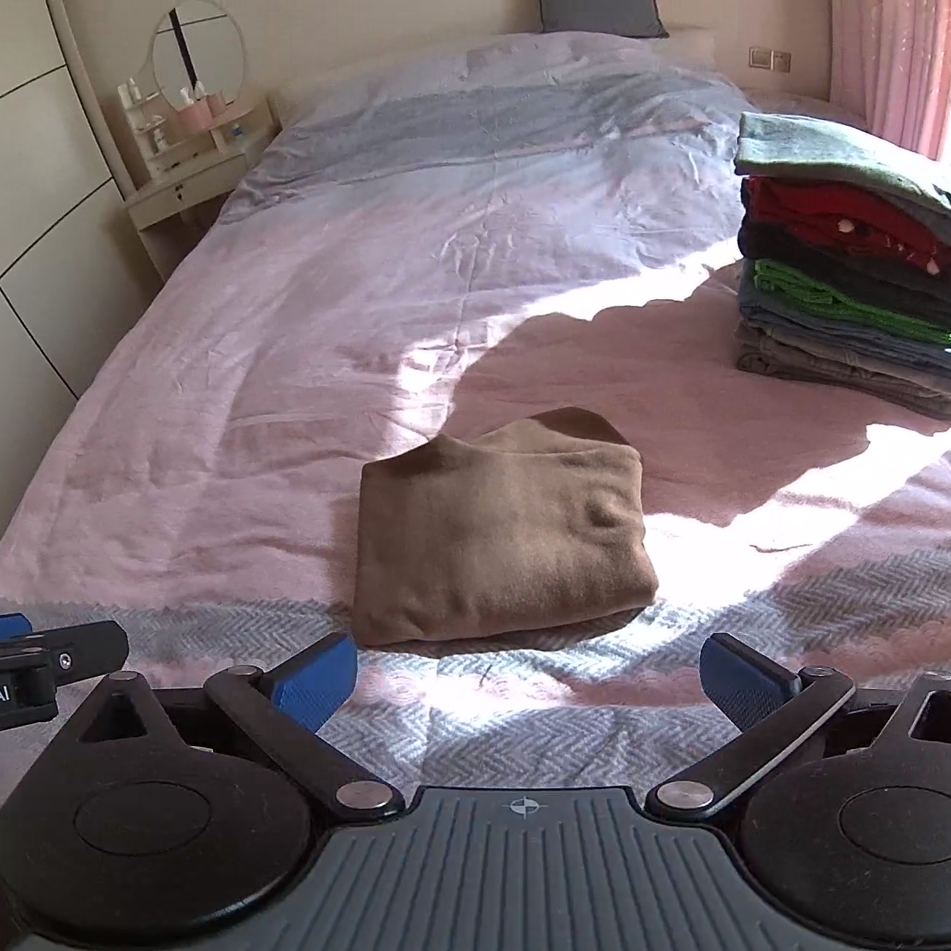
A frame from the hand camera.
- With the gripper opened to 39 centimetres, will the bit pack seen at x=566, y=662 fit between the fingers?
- This photo doesn't show any bit pack.
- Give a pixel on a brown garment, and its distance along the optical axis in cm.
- x=500, y=531, 42.2 centimetres
